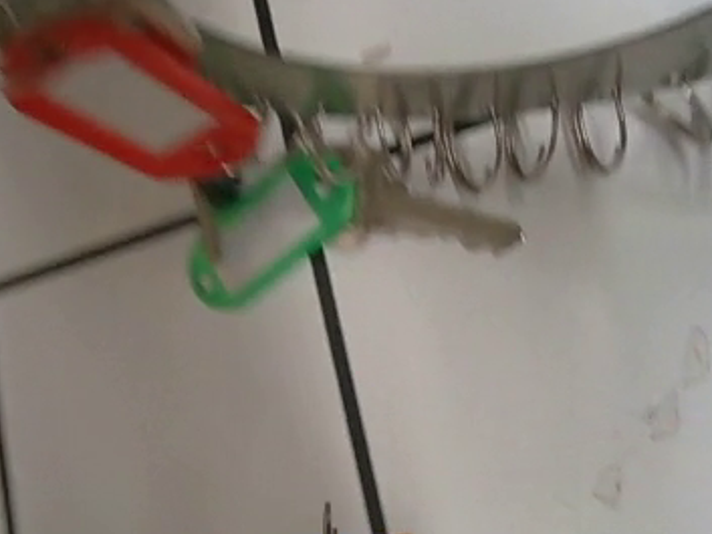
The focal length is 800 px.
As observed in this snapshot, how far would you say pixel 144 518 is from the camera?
0.19 metres

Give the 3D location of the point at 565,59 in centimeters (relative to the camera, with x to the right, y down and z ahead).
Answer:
(4.6, -4.5, 17.8)

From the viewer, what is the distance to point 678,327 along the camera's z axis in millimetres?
163

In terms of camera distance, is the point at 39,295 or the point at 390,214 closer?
the point at 390,214

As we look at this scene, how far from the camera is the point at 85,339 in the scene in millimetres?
206

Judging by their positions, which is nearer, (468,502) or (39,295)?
(468,502)

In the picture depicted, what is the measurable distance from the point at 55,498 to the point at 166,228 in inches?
2.98

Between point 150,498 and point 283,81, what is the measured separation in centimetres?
10.5

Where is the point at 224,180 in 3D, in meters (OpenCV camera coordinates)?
(-0.033, -0.021, 0.198)

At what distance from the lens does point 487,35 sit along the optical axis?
186 mm

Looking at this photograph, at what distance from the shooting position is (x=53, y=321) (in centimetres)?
21.0

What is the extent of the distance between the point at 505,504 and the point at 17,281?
0.14 meters

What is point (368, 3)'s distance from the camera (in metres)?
0.20

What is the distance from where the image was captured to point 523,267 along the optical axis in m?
0.17

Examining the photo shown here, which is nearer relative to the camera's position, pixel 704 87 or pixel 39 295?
pixel 704 87

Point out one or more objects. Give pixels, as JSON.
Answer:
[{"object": "keyring", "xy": [525, 65]}]

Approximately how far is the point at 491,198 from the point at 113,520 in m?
0.12

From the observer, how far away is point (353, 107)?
185mm
